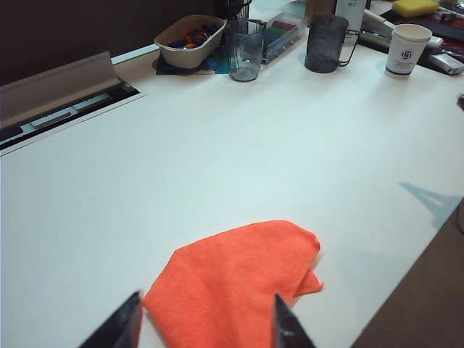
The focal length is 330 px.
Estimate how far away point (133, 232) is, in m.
0.428
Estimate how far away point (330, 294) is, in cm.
37.2
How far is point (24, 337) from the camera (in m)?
0.337
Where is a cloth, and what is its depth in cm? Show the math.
Pixel: (210, 300)
Endpoints: (147, 292), (317, 281)
Size in pixels = sqrt((317 - 147)^2 + (292 - 281)^2) = 170 px
Real size: about 18.8 cm
Distance = focal length * real size / size in pixels = 330 * 18.8 / 170 = 36.5 cm
